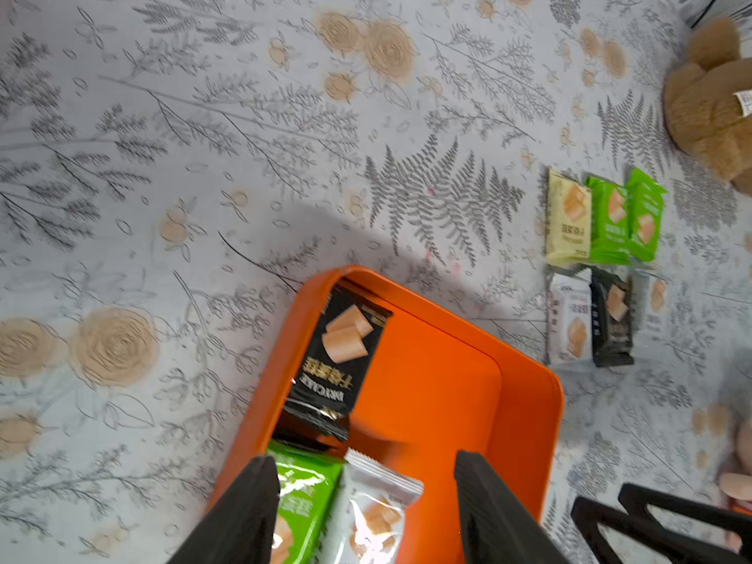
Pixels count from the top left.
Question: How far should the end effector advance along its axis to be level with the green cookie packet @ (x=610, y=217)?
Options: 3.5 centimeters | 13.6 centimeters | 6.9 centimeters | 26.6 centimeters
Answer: 26.6 centimeters

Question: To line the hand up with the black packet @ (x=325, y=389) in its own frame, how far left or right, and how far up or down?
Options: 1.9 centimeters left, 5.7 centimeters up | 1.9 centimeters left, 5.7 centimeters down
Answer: 1.9 centimeters left, 5.7 centimeters down

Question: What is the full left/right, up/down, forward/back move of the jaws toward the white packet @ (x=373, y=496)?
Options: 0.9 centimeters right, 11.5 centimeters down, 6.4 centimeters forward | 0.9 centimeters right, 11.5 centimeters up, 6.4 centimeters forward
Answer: 0.9 centimeters right, 11.5 centimeters down, 6.4 centimeters forward

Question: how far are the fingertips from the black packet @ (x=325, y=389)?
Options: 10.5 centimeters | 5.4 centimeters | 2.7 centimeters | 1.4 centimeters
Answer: 10.5 centimeters

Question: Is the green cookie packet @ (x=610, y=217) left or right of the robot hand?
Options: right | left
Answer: right

